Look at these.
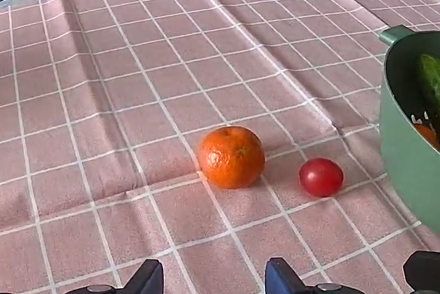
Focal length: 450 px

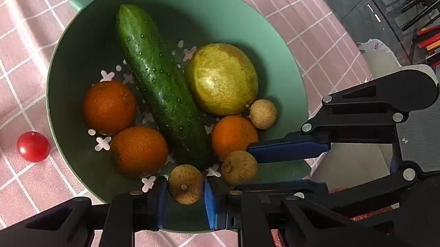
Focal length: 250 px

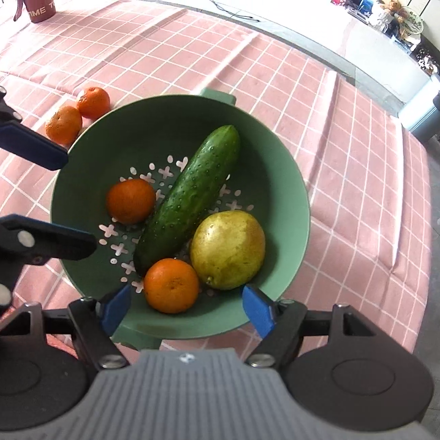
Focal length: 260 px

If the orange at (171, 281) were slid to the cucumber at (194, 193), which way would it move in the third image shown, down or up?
Up
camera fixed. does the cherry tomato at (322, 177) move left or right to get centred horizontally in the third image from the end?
Left
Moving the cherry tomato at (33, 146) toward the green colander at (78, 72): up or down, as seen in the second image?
Up
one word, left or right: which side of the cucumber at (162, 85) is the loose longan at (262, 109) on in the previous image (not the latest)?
Right
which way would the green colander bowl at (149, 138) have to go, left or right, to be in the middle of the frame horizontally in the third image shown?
Right
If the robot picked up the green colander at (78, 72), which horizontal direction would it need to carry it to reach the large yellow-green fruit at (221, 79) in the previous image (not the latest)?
Right
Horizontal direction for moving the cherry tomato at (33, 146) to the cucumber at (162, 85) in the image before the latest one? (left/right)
Right
